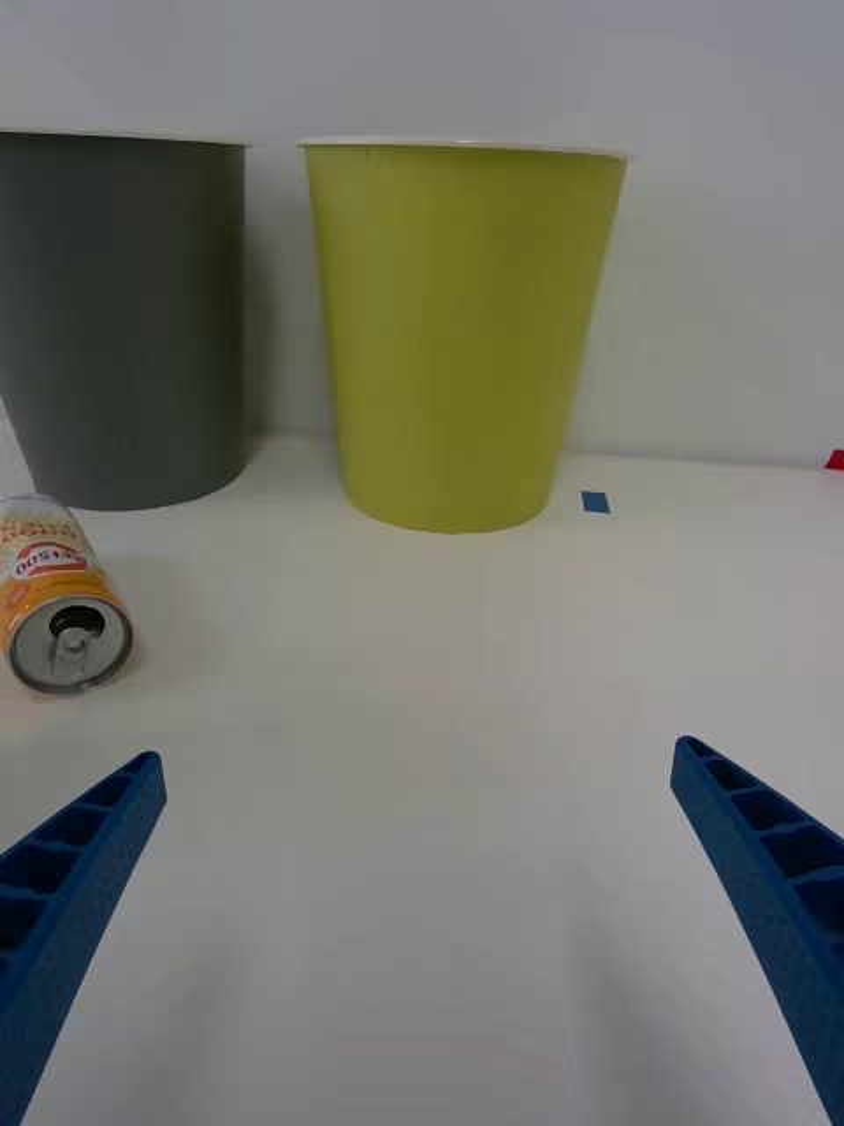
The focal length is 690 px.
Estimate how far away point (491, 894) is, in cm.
23.5
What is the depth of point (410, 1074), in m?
0.187
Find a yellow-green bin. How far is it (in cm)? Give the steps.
Position in the image: (458, 319)
Edges: (443, 532), (464, 144)
Apparent size = sqrt((464 - 443)**2 + (532 - 144)**2) = 389 px
Actual size ~ 22.6 cm
Distance = focal length * actual size / apparent size = 690 * 22.6 / 389 = 40.1 cm
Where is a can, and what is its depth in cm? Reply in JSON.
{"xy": [57, 611], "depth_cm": 29.4}
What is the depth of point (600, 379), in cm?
58.6
